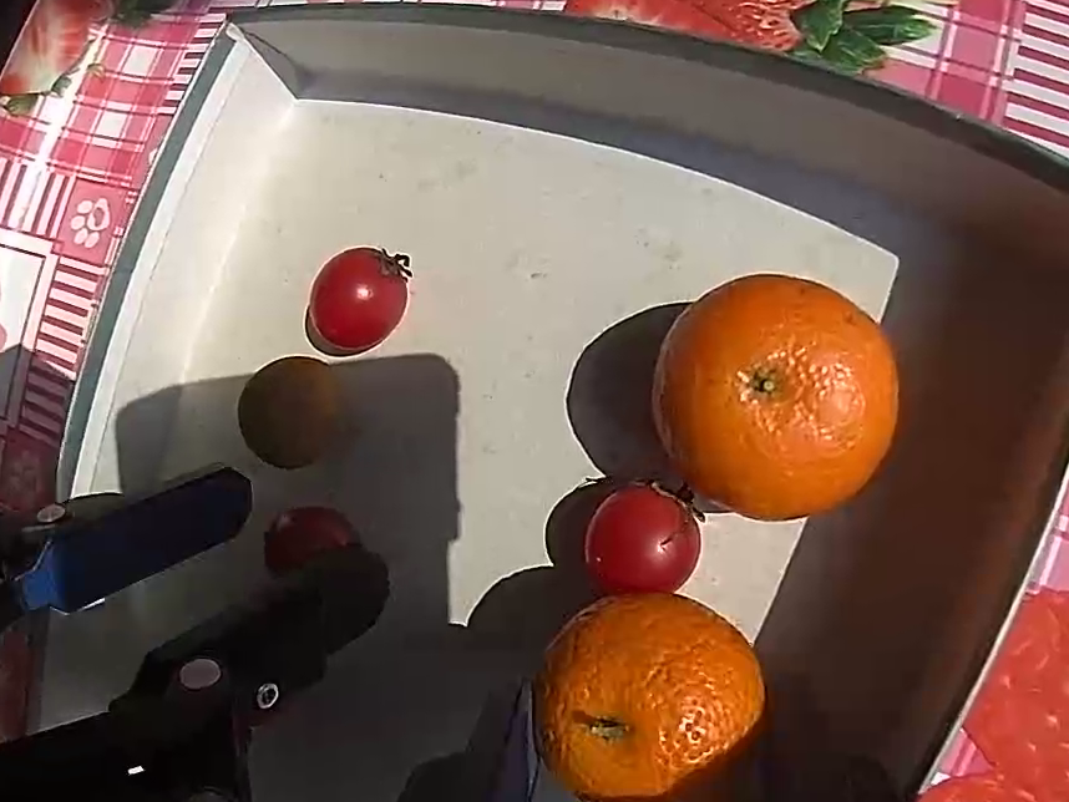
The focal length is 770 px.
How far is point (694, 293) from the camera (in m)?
0.145
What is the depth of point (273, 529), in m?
0.154
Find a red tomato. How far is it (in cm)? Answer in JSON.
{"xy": [361, 287], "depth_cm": 14.9}
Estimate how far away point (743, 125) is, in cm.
13.0
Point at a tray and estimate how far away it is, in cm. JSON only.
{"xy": [570, 181], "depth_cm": 15.4}
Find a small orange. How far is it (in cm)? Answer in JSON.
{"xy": [646, 691], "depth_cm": 10.6}
